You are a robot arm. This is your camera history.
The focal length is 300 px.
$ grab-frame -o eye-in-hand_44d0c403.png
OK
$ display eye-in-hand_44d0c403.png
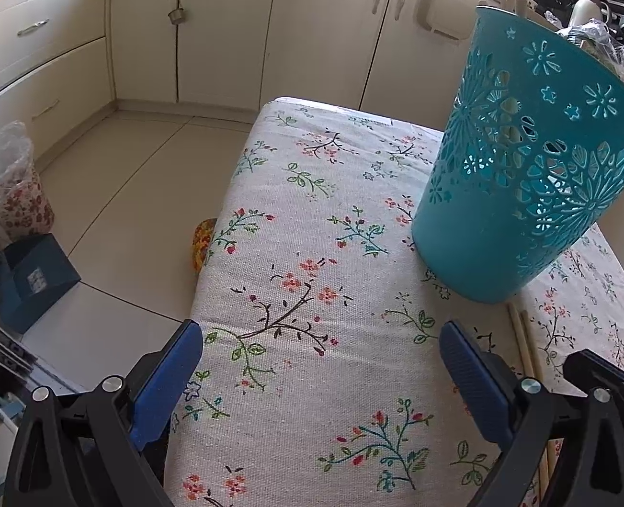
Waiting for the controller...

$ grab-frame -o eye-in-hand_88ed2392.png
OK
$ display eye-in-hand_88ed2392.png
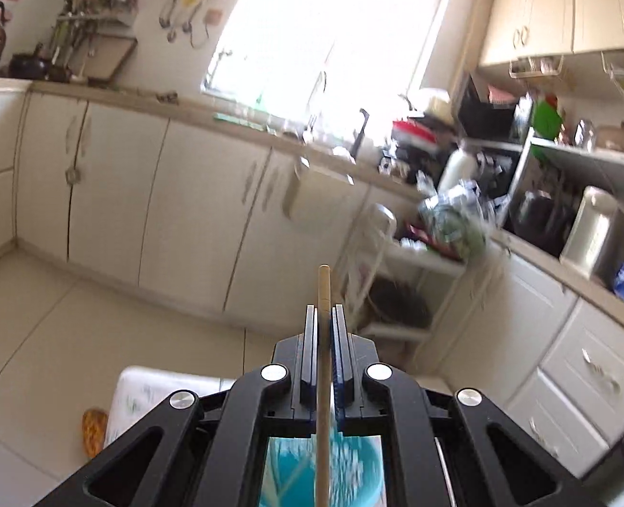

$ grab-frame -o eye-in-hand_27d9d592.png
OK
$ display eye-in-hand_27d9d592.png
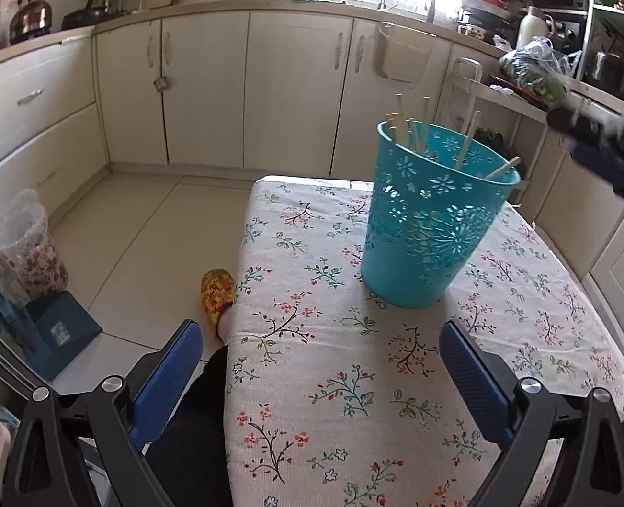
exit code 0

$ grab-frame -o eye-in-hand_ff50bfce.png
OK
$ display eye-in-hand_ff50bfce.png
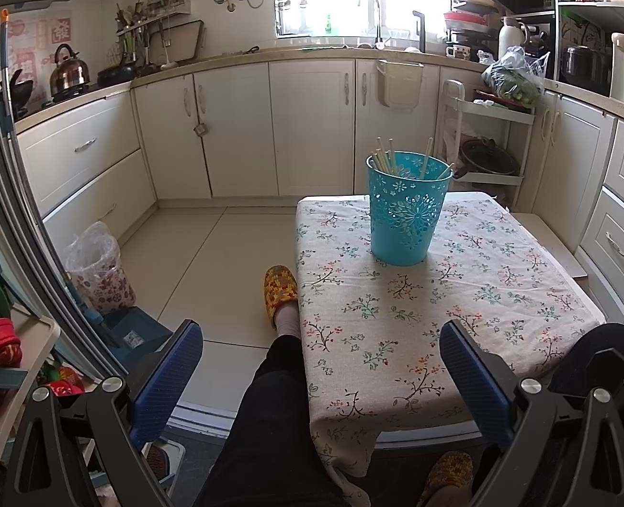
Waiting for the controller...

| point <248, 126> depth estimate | 125.0cm |
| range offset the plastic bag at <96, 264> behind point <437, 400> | 50.7cm |
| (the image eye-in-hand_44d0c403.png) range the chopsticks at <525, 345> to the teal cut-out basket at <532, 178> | 11.8cm |
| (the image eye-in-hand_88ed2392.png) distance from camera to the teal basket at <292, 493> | 21.7cm |
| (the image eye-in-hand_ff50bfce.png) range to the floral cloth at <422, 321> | 37.6cm |
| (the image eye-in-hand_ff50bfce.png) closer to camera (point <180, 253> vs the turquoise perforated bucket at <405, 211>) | the turquoise perforated bucket at <405, 211> |
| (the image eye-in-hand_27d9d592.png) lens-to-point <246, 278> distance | 29.8cm |
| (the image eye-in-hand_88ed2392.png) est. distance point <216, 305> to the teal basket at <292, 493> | 97.6cm |
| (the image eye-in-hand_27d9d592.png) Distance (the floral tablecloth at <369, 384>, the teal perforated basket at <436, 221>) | 14.3cm |
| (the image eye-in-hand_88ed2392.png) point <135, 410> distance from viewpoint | 29.2cm |
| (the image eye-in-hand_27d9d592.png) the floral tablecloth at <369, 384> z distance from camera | 22.6cm |
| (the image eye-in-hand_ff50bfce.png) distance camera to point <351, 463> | 29.0cm |
